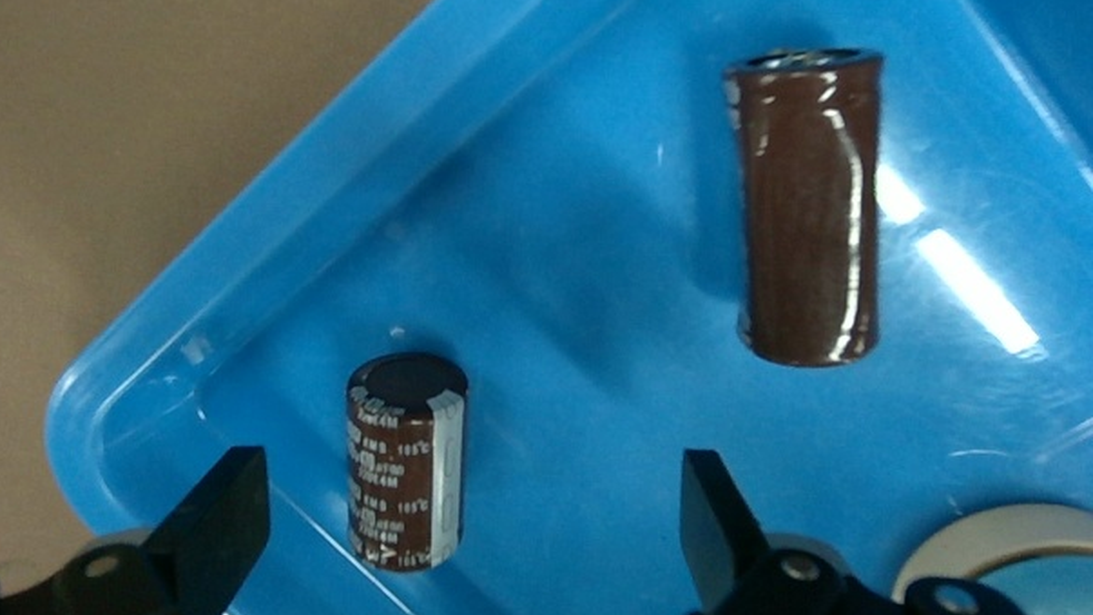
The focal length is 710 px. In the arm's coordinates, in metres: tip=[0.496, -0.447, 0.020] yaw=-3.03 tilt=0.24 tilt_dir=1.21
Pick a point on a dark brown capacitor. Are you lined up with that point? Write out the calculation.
Dark brown capacitor: at (406, 396)
Going straight down, the gripper lands at: (490, 424)
Gap right in the picture: about -0.016 m
Gap up in the picture: about 0.021 m
Picture right, in the arm's axes = (cos(yaw), sin(yaw)) = (cos(-3.03), sin(-3.03)) = (-0.994, -0.111)
Picture up, in the arm's axes = (-sin(yaw), cos(yaw)) = (0.111, -0.994)
Move = gap right * picture right + gap up * picture up = -0.016 * (-0.994, -0.111) + 0.021 * (0.111, -0.994) = (0.018, -0.019) m
New position = tip + move = (0.496, -0.447) + (0.018, -0.019) = (0.514, -0.466) m
Length of the move = sqrt(0.018^2 + (-0.019)^2) = 0.026 m
Lined up (within 0.02 m)? 0.026 >= 0.02, so no
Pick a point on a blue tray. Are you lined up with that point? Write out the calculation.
Blue tray: at (510, 204)
Going straight down, the gripper lands at: (490, 424)
Gap right in the picture: about 0.007 m
Gap up in the picture: about 0.062 m
Picture right, in the arm's axes = (cos(yaw), sin(yaw)) = (cos(-3.03), sin(-3.03)) = (-0.994, -0.111)
Picture up, in the arm's axes = (-sin(yaw), cos(yaw)) = (0.111, -0.994)
Move = gap right * picture right + gap up * picture up = 0.007 * (-0.994, -0.111) + 0.062 * (0.111, -0.994) = (0.000, -0.062) m
New position = tip + move = (0.496, -0.447) + (0.000, -0.062) = (0.496, -0.509) m
Length of the move = sqrt(0.000^2 + (-0.062)^2) = 0.062 m
Lined up (within 0.02 m)? 0.062 >= 0.02, so no
